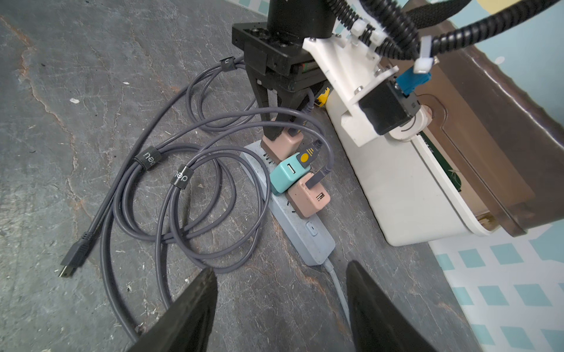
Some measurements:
If y counts upward from the bottom of the image, does max(y of the teal adapter at x=285, y=175, y of the grey power strip) equal the y of the teal adapter at x=285, y=175? yes
With scissors working down from the picture's top, which of the grey power strip or the teal adapter at x=285, y=175 do they reach first? the teal adapter
